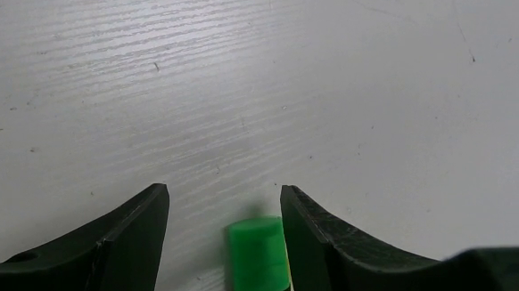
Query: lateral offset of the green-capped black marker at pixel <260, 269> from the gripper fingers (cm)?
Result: 1.7 centimeters to the right
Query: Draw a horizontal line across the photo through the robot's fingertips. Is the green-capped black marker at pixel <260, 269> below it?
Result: yes
